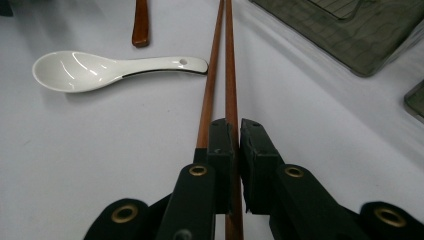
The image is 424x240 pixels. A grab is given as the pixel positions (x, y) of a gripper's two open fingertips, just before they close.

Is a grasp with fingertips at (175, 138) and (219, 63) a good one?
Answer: No

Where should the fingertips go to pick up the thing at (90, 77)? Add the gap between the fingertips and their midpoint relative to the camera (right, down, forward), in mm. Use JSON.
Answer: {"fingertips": [[127, 96], [135, 57]], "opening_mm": 43, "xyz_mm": [-67, -38, 183]}

